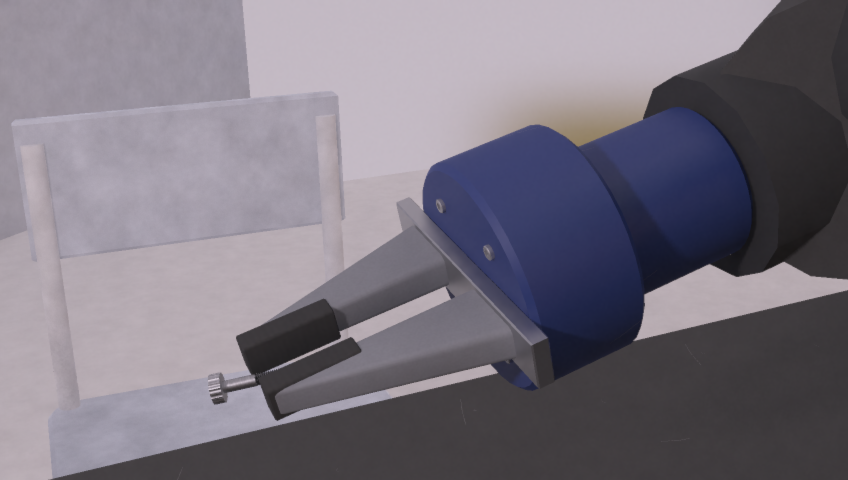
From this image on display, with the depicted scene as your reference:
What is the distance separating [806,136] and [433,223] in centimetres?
12.7

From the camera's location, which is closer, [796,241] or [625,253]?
[625,253]

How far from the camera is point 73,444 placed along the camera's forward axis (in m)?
1.319

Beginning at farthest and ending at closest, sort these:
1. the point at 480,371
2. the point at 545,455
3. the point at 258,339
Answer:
the point at 480,371, the point at 545,455, the point at 258,339

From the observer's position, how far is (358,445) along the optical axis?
63.6 cm

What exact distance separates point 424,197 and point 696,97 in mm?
99

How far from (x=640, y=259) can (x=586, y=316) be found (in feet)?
0.104

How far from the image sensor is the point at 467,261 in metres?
0.346

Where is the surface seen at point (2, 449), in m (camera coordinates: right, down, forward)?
(-0.915, 0.455, 2.291)

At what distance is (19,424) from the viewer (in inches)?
94.63

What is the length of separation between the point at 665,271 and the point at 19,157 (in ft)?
3.730

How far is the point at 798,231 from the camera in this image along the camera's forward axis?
352 mm

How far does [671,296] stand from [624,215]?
279.3cm

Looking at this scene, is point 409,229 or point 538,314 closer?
point 538,314

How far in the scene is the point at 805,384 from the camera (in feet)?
2.281

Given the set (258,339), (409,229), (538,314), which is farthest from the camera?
(409,229)

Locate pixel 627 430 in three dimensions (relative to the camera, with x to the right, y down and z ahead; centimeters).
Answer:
(12.4, 11.6, 64.3)

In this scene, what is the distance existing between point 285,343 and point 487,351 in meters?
0.067

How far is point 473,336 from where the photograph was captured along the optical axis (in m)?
0.318

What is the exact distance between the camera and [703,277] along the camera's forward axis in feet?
10.475

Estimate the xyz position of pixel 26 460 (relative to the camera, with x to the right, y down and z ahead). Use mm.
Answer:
(-844, 468, 2240)

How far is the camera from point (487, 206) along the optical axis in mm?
318

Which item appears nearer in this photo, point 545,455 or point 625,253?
point 625,253
